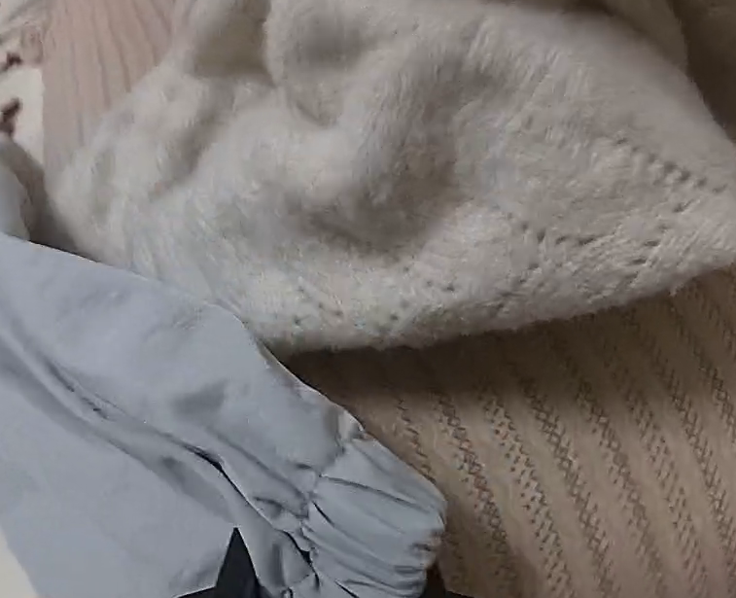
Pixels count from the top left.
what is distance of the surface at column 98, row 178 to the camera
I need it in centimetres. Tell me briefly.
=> About 22.7 cm from the camera.
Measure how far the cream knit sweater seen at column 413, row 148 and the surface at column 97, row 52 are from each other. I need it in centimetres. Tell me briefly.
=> Approximately 35.0 cm.
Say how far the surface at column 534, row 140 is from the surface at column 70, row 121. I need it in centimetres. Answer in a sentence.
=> The distance is about 32.5 cm.
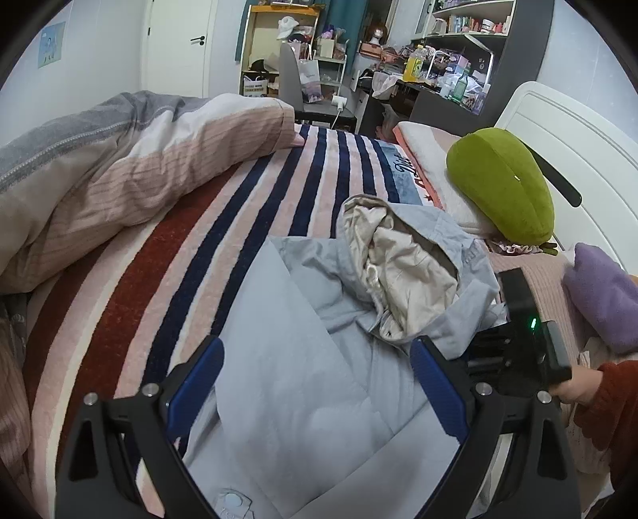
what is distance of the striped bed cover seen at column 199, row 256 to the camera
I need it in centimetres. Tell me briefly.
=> About 36.1 cm from the camera.
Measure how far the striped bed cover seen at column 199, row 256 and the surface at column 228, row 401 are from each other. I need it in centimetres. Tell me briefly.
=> Approximately 24.3 cm.
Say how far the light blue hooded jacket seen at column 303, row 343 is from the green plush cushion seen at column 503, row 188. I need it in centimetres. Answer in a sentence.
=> The distance is about 55.6 cm.
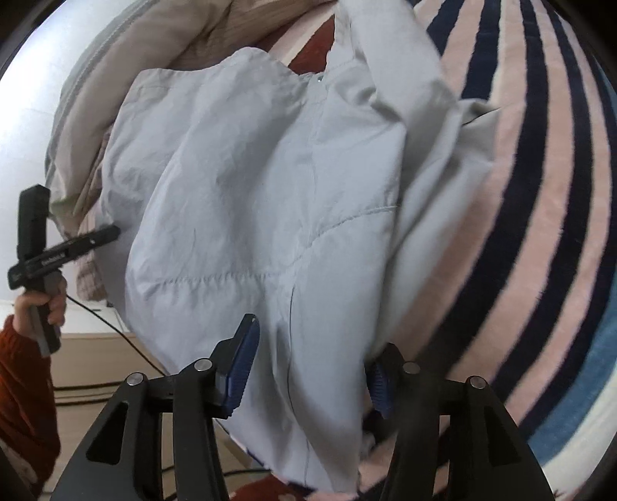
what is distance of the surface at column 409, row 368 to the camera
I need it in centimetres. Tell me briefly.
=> About 7.0 cm from the camera.
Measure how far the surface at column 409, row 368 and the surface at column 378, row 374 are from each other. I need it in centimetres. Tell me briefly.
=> Approximately 1.1 cm.
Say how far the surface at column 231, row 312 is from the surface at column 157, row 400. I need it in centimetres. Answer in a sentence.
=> The distance is about 7.2 cm.
